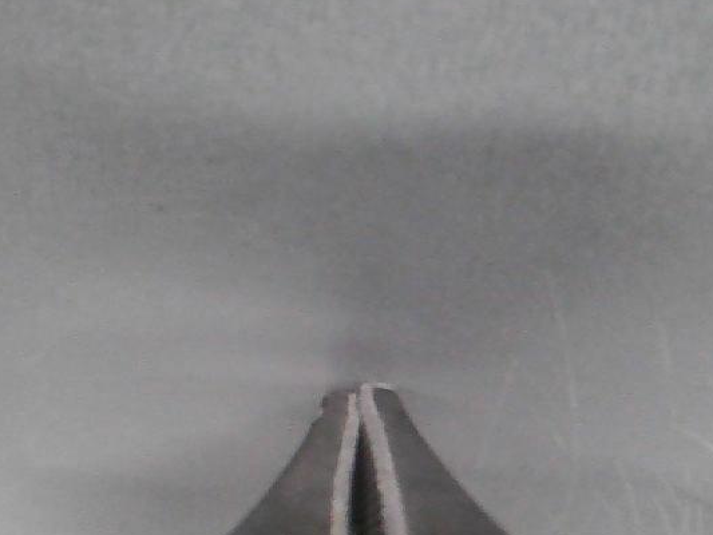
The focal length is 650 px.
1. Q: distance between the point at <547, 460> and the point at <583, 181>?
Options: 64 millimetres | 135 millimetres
64 millimetres
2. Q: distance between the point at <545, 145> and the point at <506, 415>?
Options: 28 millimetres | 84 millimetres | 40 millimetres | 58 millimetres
58 millimetres
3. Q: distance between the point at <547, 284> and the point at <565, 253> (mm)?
7 millimetres
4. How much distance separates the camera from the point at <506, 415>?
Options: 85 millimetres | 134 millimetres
134 millimetres
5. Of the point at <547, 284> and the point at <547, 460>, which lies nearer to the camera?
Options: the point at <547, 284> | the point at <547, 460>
the point at <547, 284>
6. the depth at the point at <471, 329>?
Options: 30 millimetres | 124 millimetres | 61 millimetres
124 millimetres
